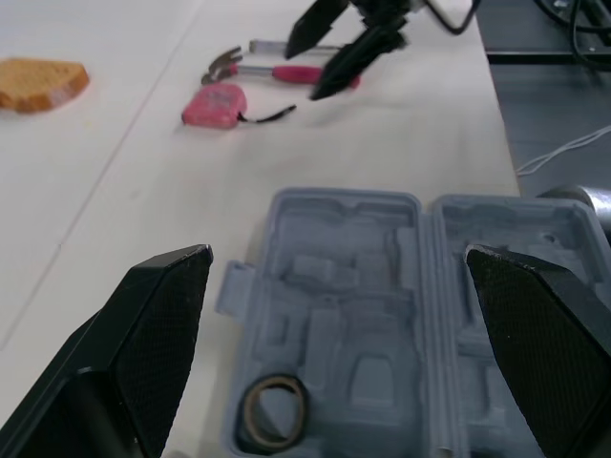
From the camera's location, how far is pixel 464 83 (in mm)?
407

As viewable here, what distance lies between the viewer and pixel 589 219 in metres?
0.273

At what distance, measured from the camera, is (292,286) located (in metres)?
0.271

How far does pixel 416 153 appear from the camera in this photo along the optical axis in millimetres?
350

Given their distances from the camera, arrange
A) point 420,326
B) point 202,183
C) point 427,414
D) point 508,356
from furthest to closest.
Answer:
point 202,183 > point 420,326 > point 427,414 > point 508,356

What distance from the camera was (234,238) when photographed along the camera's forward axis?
1.025 ft

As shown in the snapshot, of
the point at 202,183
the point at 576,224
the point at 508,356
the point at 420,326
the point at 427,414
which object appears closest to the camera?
the point at 508,356

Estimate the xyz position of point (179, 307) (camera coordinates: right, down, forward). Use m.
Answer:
(-0.026, 0.017, 0.078)

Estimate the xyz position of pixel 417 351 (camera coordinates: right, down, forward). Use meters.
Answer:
(0.071, 0.077, 0.233)

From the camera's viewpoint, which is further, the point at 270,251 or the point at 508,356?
the point at 270,251

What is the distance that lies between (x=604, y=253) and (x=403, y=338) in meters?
0.157

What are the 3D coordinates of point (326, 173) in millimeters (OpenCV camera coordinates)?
(20, -51, 347)

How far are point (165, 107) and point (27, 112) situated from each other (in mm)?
169

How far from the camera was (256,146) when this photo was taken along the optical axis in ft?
1.246

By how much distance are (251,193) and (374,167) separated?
11.6cm

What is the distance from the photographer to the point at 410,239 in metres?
0.276

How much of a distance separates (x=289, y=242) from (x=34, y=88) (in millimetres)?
378

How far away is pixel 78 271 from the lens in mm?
310

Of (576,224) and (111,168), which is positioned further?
(111,168)

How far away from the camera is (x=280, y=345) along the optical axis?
247mm

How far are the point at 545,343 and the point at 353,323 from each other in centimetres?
19.1

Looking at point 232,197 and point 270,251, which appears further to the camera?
point 232,197

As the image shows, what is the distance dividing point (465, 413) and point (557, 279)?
17.8 centimetres
